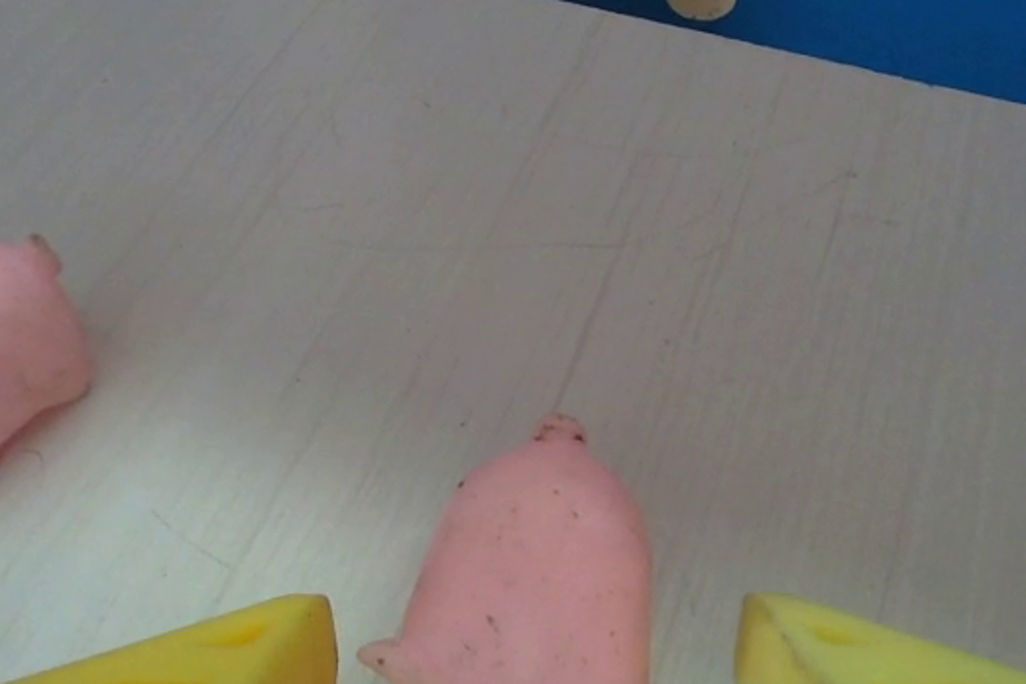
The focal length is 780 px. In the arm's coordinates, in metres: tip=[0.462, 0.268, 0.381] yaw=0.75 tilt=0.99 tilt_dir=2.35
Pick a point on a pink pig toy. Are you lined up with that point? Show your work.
Pink pig toy: pixel (517, 659)
Spot straight below the gripper: (536, 631)
Offset right in the picture ≈ -0.001 m
Offset up in the picture ≈ -0.004 m
Picture right, in the arm's axes = (cos(yaw), sin(yaw)) = (cos(0.75), sin(0.75)) = (0.732, 0.682)
Picture up, in the arm's axes = (-sin(yaw), cos(yaw)) = (-0.682, 0.732)
Move = offset right · picture right + offset up · picture up = -0.001 · (0.732, 0.682) + (-0.004) · (-0.682, 0.732) = (0.002, -0.004) m
New position = tip + move = (0.462, 0.268) + (0.002, -0.004) = (0.464, 0.264) m
Length of the move = √(0.002² + (-0.004)²) = 0.004 m
Lined up (within 0.02 m)? 0.004 < 0.02, so yes
